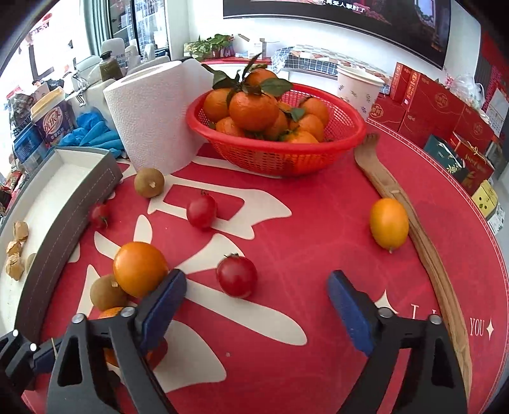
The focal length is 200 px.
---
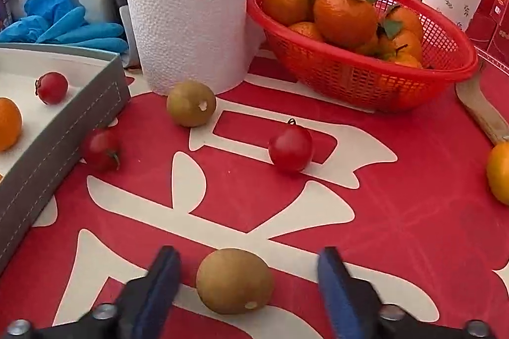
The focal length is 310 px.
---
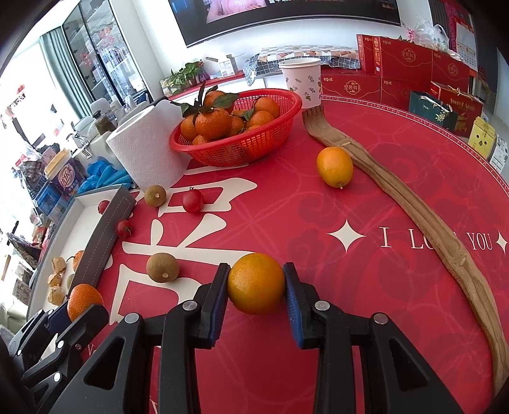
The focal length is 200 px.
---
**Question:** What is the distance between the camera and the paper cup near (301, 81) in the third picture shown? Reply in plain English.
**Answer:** About 24.6 centimetres.

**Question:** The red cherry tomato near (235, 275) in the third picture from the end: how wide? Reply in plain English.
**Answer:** Looks like 2.4 centimetres.

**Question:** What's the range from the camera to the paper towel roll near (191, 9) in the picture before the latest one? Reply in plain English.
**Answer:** 14.5 centimetres.

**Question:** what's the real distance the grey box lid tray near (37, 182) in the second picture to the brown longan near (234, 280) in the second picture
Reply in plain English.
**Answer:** It's about 11.1 centimetres.

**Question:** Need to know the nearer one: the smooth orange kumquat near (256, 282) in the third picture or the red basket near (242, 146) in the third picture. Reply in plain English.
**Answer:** Should be the smooth orange kumquat.

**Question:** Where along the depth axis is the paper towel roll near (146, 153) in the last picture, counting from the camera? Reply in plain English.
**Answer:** Roughly 19.4 centimetres.

